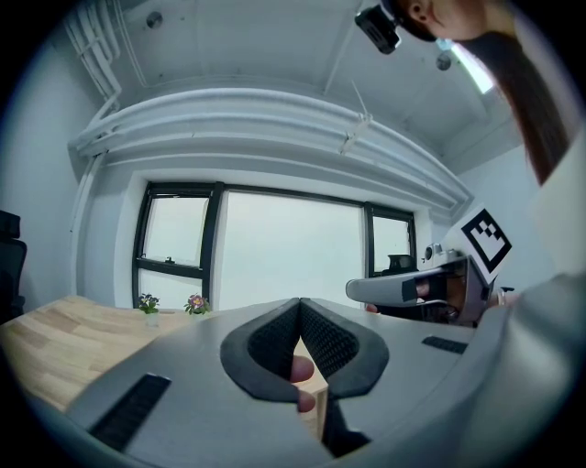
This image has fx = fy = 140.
From where the picture was taken, the spot at (364, 182) is about 1.28 m away.
In camera coordinates, the spot at (357, 146) has a depth of 0.96 m.
Looking at the spot at (358, 118) and the spot at (346, 281), the camera sits closer to the spot at (358, 118).
Looking at the spot at (329, 175) and the spot at (267, 197), what sits nearer the lens is the spot at (329, 175).
The z-distance from the camera to the spot at (268, 165) is 1.11 m.
In the real scene, the spot at (267, 197) and the spot at (364, 182) are separated by 1.02 m, point to point.
Measured point to point, the spot at (357, 146) and the spot at (346, 281) are 1.33 m apart.
Between the spot at (358, 118) and the spot at (329, 175), the distance is 0.55 m.
